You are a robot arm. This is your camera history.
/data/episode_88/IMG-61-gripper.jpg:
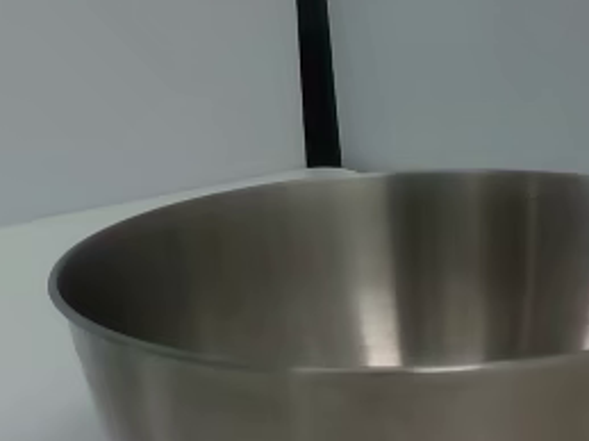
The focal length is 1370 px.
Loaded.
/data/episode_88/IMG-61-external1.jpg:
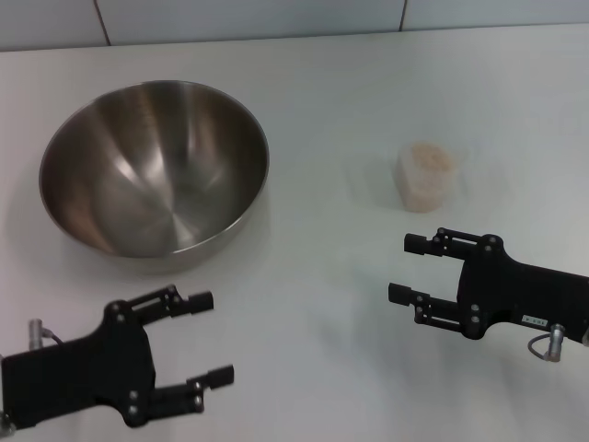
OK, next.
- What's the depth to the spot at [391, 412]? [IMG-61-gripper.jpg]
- roughly 0.348m
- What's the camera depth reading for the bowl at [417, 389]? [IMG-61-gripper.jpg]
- roughly 0.344m
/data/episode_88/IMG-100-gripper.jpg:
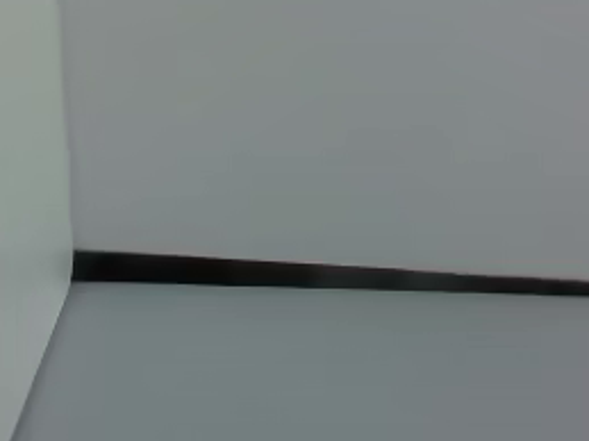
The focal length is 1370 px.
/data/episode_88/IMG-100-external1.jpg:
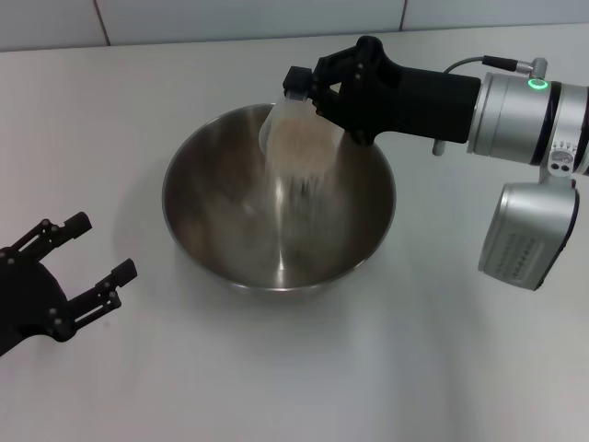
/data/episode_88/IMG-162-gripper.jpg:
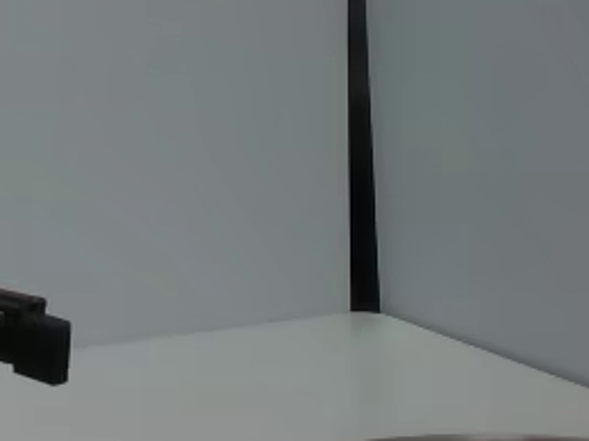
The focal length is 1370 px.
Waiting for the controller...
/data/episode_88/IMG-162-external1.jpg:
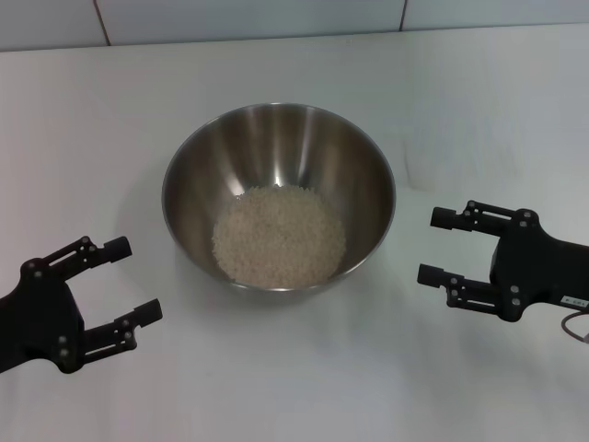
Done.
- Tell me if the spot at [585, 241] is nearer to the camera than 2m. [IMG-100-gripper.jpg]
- yes
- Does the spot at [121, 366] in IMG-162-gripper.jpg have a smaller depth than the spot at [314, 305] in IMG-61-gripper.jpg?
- no
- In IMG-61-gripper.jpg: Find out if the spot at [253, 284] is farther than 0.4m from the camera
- yes
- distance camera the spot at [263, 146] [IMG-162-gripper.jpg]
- roughly 0.994m
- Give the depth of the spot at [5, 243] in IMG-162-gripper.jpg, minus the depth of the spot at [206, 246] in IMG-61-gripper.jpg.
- 0.396m
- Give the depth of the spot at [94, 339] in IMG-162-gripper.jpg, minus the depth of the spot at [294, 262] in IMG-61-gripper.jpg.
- 0.427m
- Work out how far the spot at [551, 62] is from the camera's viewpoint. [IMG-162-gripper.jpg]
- roughly 0.831m
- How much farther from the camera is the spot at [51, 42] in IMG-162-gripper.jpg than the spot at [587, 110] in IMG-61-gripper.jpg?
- 0.125m
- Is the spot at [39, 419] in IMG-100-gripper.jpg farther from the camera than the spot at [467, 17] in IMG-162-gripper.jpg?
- no
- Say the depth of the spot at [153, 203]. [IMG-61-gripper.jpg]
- roughly 0.940m
